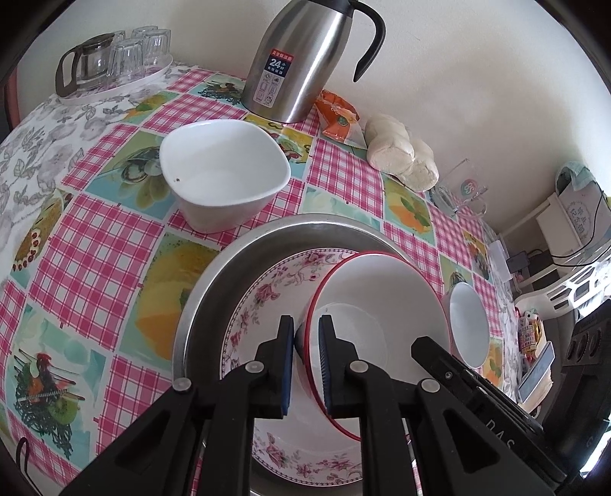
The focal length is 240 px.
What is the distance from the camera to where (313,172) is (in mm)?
301

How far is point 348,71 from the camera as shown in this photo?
1.172ft

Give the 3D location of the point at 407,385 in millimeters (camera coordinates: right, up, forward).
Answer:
(37, -44, 70)

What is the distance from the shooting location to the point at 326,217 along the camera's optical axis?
0.596 feet

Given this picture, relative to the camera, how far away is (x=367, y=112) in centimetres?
43.2

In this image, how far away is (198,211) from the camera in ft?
0.517

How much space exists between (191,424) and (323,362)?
0.056 m

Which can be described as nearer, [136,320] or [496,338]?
[136,320]

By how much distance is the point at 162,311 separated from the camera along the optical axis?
0.160 meters

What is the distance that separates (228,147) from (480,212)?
2.344 ft

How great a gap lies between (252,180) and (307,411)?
21.9 centimetres

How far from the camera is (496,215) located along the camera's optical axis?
0.571m

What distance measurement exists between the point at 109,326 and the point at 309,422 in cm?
17.2

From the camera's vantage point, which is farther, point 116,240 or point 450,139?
point 450,139

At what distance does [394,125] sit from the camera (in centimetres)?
34.7

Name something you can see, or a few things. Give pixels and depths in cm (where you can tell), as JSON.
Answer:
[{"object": "round stainless steel basin", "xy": [225, 260], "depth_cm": 13.6}, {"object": "pink checked tablecloth", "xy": [95, 248]}, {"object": "squarish white bowl", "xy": [225, 171], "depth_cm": 23.7}]

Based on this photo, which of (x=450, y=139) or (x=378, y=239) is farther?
(x=450, y=139)

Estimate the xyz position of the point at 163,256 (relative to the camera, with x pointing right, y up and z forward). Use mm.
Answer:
(-123, 5, 178)
